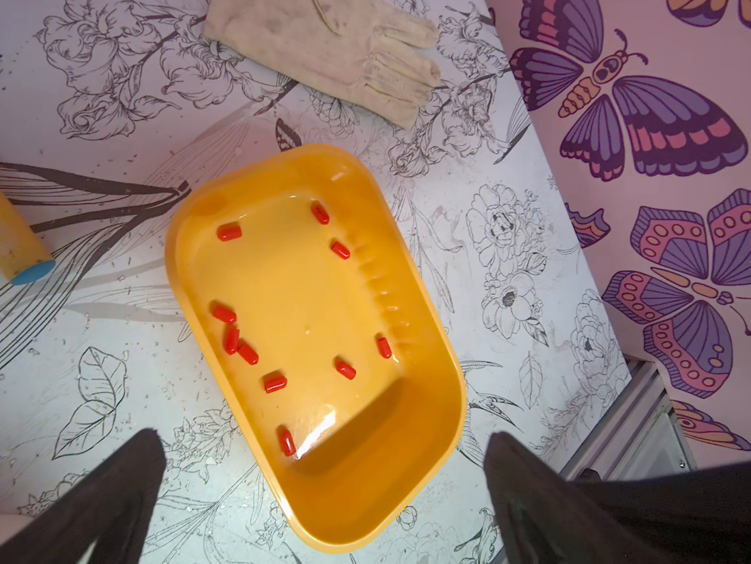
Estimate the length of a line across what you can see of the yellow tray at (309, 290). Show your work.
Actual span ≈ 24.5 cm
Opposite edges: (242, 169), (405, 508)
Span in pixels = √((405 − 242)² + (508 − 169)²) = 376 px
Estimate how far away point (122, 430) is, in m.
0.228
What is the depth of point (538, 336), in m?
0.411
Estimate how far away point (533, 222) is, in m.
0.437
